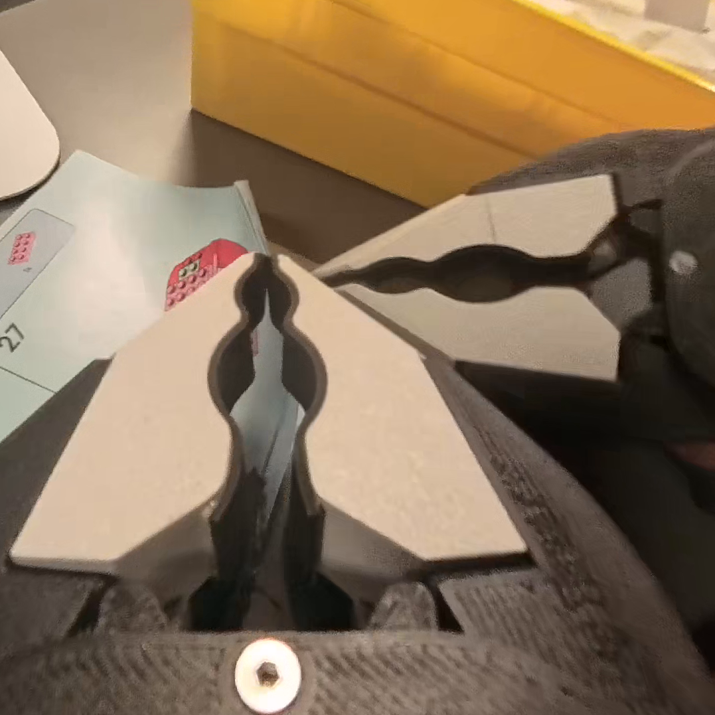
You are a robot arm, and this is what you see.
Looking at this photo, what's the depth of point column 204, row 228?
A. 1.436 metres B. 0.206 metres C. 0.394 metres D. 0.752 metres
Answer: B
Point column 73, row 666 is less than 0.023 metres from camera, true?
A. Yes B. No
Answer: B
